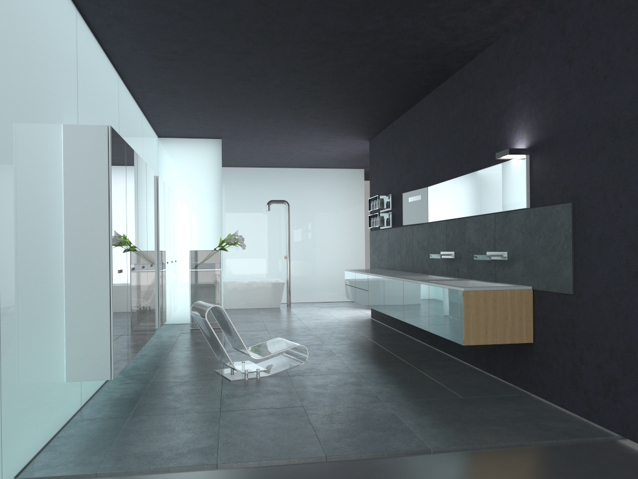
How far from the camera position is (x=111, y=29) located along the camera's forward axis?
575cm

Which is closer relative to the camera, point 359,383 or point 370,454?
point 370,454

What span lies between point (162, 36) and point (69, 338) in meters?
3.32

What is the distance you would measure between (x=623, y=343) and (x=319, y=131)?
7638 mm

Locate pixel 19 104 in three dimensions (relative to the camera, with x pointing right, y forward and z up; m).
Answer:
(-2.05, 3.78, 1.01)

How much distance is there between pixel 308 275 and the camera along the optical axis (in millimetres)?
15498

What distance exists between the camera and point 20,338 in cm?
376

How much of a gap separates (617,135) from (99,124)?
16.7 ft

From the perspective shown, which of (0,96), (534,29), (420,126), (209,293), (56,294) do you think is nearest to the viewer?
(0,96)

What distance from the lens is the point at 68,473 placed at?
3.69 meters

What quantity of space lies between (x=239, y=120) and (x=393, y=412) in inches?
254

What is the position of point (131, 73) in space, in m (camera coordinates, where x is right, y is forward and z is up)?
(-2.44, 7.16, 2.31)

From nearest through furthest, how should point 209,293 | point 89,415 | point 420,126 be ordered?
1. point 89,415
2. point 420,126
3. point 209,293

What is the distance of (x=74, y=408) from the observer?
5017mm

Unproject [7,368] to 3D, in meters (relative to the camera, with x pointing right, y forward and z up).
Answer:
(-1.99, 3.53, -0.75)

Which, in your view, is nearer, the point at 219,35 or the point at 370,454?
the point at 370,454

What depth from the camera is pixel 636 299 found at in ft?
13.4

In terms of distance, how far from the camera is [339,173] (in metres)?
15.6

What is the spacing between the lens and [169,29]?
577 cm

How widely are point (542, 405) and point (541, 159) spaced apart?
2327 millimetres

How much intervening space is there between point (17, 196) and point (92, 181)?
1083 mm

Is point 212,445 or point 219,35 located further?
point 219,35

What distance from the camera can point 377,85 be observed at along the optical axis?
782 centimetres
